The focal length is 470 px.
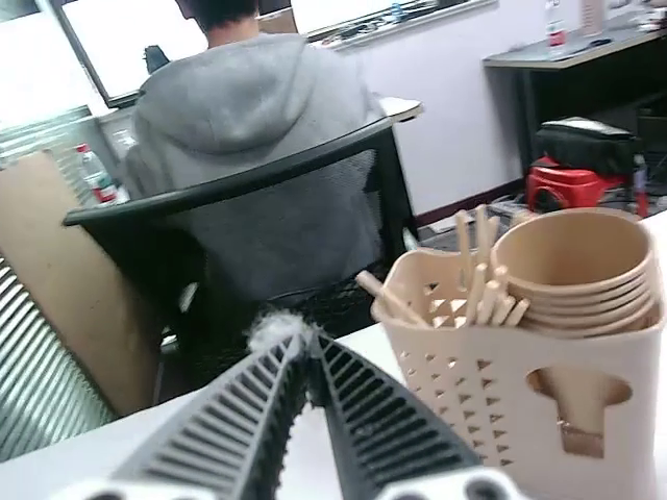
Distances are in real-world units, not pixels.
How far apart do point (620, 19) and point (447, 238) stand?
1.119 meters

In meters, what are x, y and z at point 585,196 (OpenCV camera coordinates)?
(0.740, -0.137, 1.345)

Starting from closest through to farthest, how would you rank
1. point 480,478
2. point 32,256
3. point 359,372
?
point 480,478 < point 359,372 < point 32,256

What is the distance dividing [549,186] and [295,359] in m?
1.518

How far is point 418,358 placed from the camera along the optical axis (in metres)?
0.266

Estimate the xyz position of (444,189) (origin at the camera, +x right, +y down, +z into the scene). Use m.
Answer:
(0.560, -0.257, 2.191)

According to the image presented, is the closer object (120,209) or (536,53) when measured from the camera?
(120,209)

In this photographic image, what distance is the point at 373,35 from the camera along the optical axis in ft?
6.306

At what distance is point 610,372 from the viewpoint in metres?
0.219

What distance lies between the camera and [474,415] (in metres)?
0.276

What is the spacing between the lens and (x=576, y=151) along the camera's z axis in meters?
1.394

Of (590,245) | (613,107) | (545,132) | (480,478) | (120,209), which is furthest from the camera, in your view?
(613,107)

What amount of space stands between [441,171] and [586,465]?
1.983 metres

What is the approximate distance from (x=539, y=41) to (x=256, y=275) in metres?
1.860

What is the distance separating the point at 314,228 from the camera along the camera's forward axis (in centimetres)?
72.9

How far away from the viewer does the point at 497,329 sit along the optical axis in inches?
9.02

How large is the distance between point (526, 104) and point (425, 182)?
51.7 centimetres

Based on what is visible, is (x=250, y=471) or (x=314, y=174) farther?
(x=314, y=174)

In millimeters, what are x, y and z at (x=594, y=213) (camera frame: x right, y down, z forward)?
(141, -16, 247)

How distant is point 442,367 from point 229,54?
600 mm

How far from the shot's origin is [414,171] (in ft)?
7.042

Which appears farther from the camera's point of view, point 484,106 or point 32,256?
point 484,106

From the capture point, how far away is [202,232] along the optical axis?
2.307 ft
